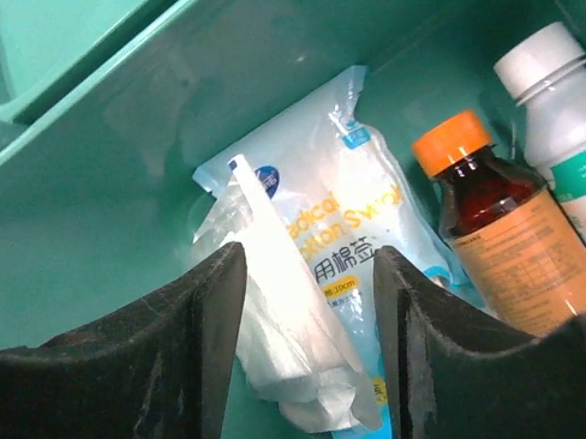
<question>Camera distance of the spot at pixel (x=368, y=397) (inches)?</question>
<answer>Depth: 6.7 inches.</answer>
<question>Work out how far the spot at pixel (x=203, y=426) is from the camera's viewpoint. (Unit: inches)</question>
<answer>It's roughly 4.1 inches from the lens.</answer>
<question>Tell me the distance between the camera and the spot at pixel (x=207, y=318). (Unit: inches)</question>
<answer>The spot at pixel (x=207, y=318) sits about 4.2 inches away.</answer>
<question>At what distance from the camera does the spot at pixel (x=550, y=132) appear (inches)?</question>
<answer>It's roughly 6.3 inches from the lens.</answer>
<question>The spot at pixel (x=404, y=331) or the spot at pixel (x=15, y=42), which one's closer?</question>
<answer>The closer one is the spot at pixel (x=404, y=331).</answer>
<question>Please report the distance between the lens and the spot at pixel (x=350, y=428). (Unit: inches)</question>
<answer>I'd estimate 8.0 inches.</answer>
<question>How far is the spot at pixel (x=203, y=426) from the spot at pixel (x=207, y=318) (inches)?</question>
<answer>Straight line: 0.9 inches.</answer>
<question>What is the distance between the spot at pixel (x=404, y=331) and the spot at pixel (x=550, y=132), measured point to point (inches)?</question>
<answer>4.4 inches or so.</answer>
